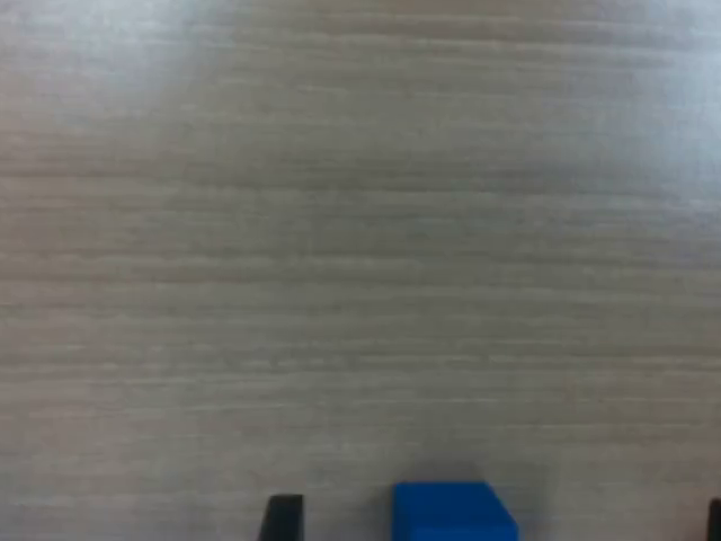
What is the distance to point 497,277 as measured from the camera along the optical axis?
17.6 cm

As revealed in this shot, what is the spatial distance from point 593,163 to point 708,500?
97 mm

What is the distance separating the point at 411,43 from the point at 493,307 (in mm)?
69

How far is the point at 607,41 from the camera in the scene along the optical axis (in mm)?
171

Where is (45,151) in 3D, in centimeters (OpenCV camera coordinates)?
(-7.4, -2.8, 16.3)

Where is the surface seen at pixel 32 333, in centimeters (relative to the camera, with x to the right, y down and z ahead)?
(-7.9, 1.5, 16.8)

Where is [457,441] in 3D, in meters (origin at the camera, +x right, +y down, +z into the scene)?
(0.026, 0.044, 0.180)

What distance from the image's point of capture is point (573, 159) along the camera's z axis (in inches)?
6.84

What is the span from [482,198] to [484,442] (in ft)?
0.208

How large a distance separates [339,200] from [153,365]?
6.2 centimetres

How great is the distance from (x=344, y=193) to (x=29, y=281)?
78mm

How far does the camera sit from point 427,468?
18.0 cm

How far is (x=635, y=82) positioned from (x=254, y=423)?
0.128 metres

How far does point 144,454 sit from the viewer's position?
0.174 meters

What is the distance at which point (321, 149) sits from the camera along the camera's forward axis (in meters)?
0.168

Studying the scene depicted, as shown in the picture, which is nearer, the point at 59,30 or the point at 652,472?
the point at 59,30

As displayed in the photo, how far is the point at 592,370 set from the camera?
0.594 ft

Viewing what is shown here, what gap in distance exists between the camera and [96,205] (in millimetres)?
166

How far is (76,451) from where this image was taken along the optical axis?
172mm
